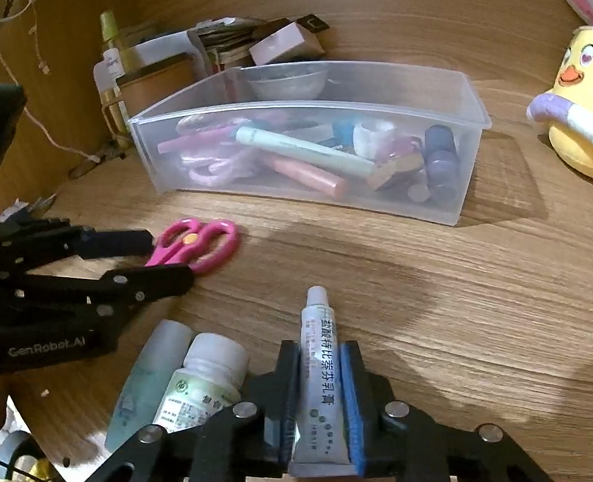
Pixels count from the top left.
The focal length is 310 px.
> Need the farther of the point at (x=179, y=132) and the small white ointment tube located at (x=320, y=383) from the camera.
point at (x=179, y=132)
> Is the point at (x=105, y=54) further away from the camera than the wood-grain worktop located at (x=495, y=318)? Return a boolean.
True
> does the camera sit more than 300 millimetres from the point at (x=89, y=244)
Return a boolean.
False
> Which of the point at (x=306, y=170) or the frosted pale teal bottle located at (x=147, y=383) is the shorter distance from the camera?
frosted pale teal bottle located at (x=147, y=383)
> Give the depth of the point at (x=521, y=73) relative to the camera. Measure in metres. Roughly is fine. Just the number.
0.27
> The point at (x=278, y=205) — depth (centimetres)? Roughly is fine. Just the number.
22
